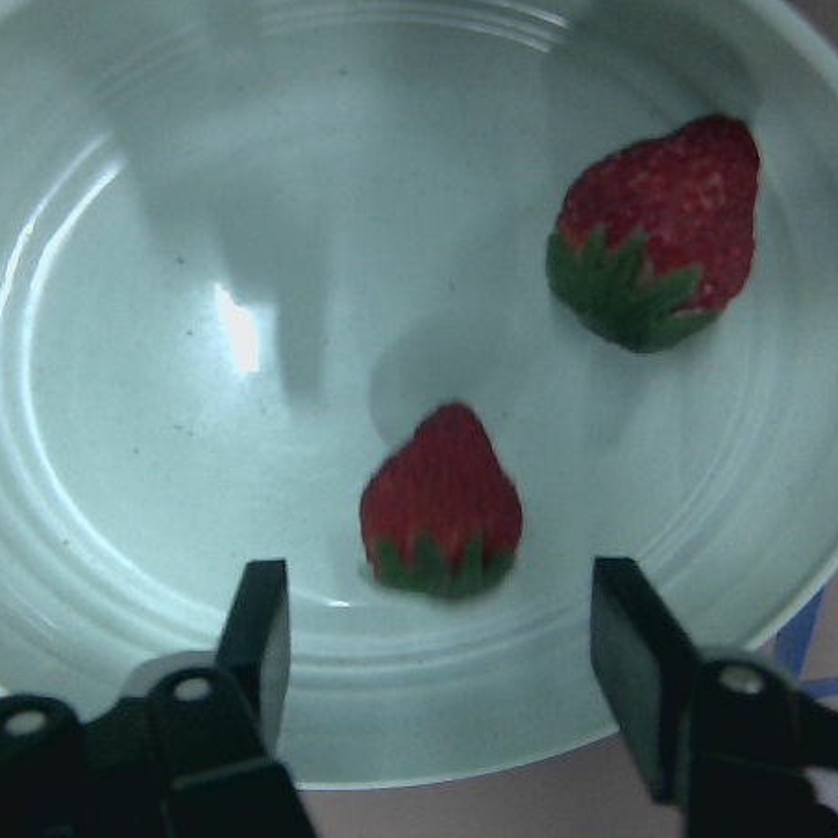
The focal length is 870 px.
### Compute the distance between the fingertips and the plate at (54, 319).
A. 4.3 cm B. 36.6 cm C. 18.0 cm D. 8.8 cm
D

